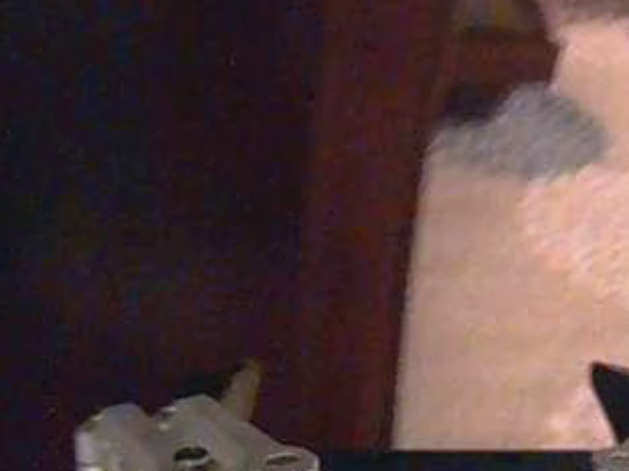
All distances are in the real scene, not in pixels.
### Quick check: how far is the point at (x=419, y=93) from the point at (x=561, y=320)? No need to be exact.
592 mm.

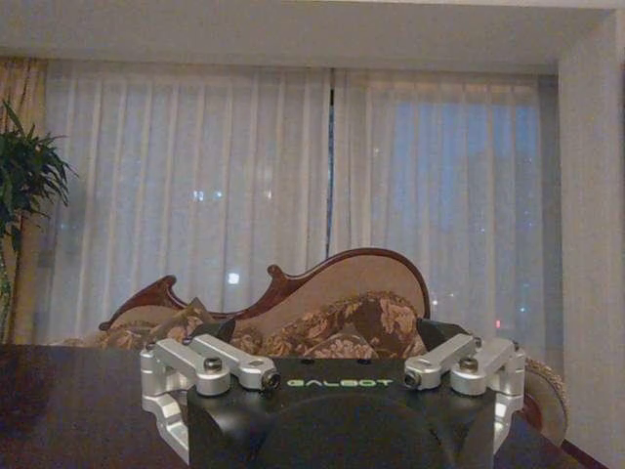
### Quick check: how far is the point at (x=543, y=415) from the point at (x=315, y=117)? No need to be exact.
2219 mm.

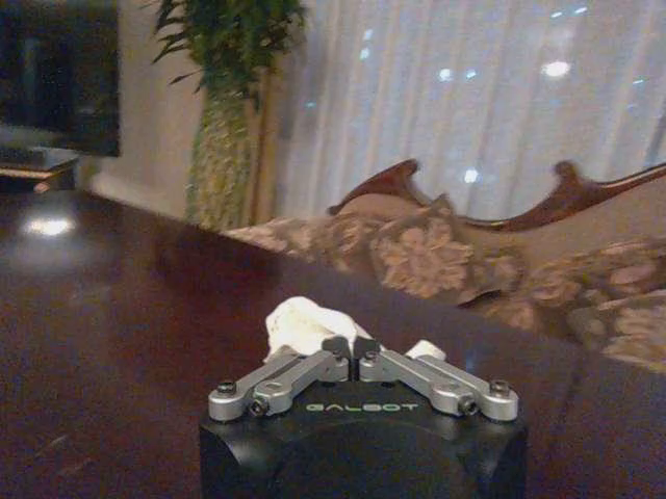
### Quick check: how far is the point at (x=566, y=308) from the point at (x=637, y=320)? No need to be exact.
181 mm.

